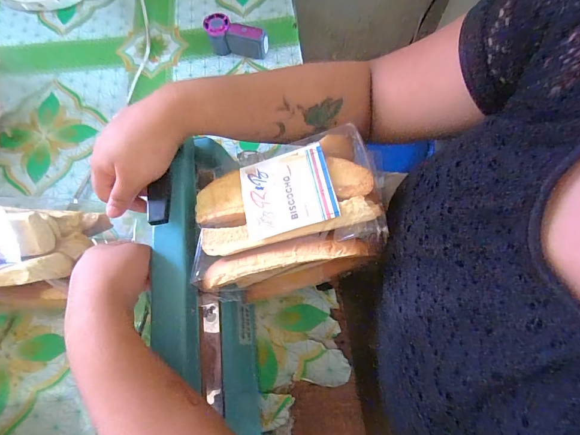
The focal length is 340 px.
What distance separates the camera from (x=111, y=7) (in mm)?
576

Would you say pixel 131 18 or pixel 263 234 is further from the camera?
pixel 131 18

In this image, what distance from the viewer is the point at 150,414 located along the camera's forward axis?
0.20m

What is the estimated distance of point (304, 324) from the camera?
15.13 inches

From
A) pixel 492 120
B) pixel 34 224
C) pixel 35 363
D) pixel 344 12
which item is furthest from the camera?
pixel 344 12

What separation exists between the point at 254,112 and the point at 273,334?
238mm

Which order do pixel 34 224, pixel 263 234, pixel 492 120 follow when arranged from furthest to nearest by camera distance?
1. pixel 34 224
2. pixel 263 234
3. pixel 492 120

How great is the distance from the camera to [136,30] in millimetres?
562

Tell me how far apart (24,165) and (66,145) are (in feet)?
0.20

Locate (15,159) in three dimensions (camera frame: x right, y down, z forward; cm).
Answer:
(-38.3, -8.1, 47.9)

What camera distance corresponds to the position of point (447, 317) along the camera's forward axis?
0.21 m

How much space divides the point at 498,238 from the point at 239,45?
0.46 m

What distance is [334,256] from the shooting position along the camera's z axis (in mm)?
264

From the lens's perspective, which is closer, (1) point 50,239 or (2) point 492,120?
(2) point 492,120

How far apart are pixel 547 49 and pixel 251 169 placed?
21.3 centimetres

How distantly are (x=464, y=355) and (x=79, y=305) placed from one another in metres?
0.24

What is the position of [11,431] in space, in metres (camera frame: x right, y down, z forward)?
(-0.291, 0.223, 0.359)

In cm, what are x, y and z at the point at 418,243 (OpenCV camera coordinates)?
(9.0, 1.8, 24.1)

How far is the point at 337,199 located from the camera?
0.26 metres

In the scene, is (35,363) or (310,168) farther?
(35,363)

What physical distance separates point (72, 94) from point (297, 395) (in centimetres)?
51.8

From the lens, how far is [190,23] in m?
0.56

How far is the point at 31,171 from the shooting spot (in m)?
0.47
